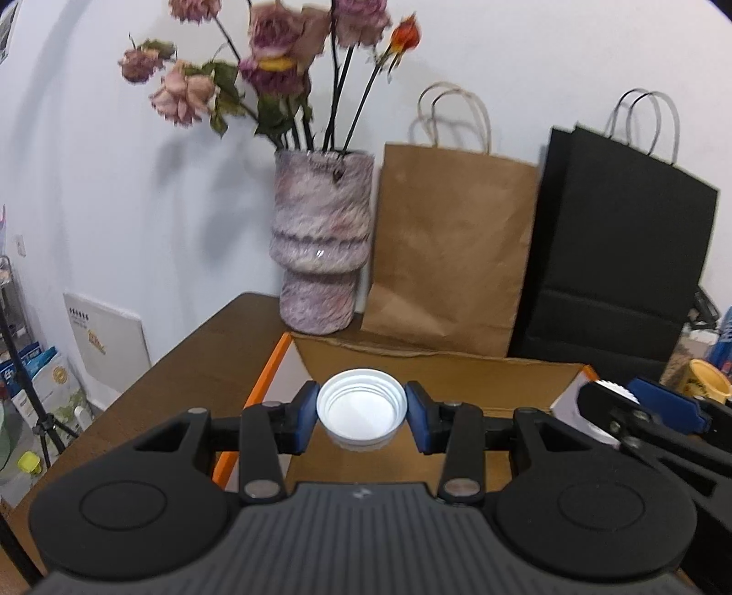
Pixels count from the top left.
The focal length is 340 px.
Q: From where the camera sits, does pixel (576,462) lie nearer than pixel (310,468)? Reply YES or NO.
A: YES.
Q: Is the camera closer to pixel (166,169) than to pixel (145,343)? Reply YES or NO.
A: YES.
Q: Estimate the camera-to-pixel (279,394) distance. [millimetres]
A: 278
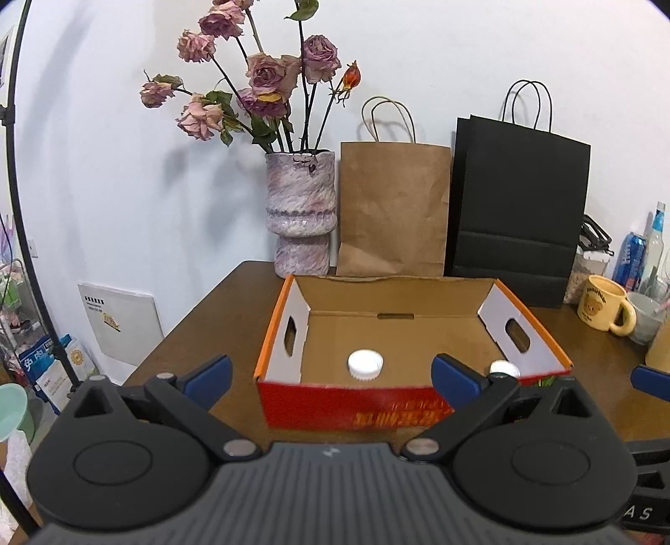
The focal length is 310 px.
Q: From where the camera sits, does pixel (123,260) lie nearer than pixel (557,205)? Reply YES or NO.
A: NO.
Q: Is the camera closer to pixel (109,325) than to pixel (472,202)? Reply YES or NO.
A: NO.
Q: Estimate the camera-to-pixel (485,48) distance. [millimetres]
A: 436
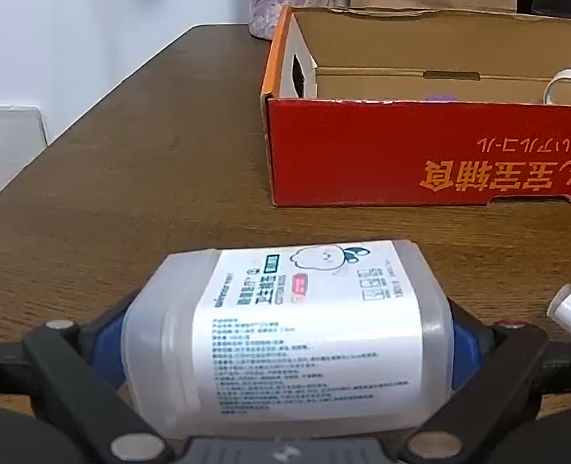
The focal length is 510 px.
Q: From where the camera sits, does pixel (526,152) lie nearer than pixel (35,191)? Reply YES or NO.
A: YES.
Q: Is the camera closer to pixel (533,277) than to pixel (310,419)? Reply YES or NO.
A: NO.
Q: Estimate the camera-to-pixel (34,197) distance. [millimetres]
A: 322
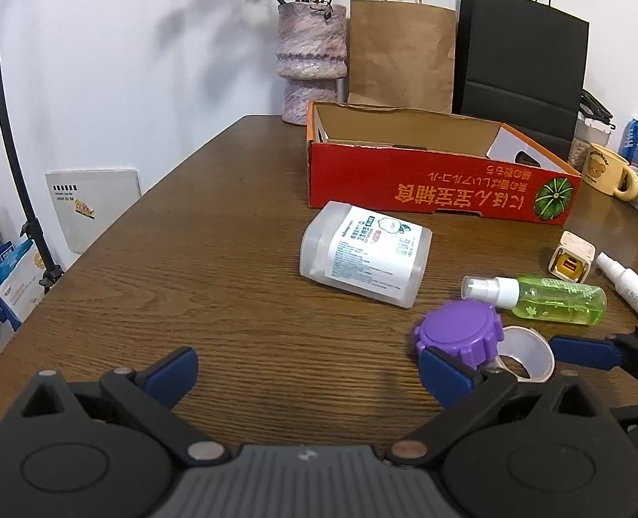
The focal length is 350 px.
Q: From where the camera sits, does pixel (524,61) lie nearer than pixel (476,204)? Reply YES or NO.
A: NO.
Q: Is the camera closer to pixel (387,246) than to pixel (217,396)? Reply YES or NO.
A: NO.
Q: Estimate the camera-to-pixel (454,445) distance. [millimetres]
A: 62
